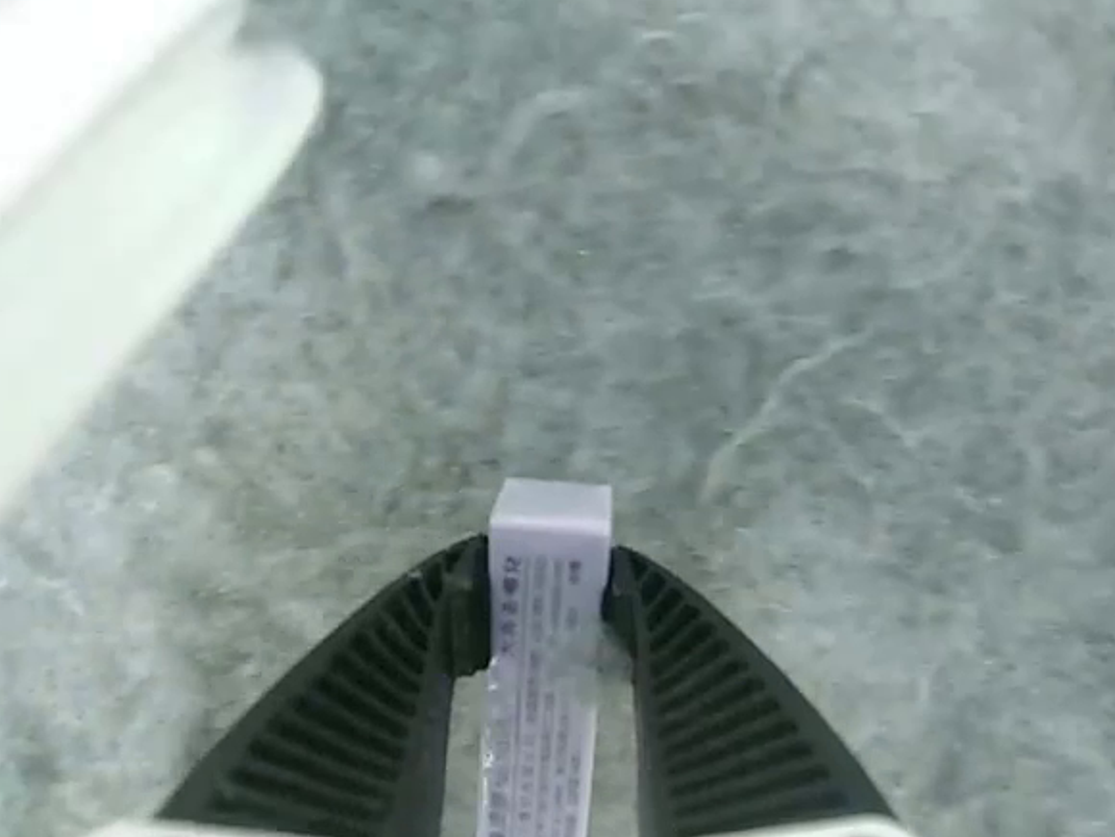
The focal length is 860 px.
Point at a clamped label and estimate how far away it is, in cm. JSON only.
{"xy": [543, 626], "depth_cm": 12.8}
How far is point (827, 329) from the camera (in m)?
0.171
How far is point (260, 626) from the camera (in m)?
0.178
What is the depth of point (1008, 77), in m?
0.168
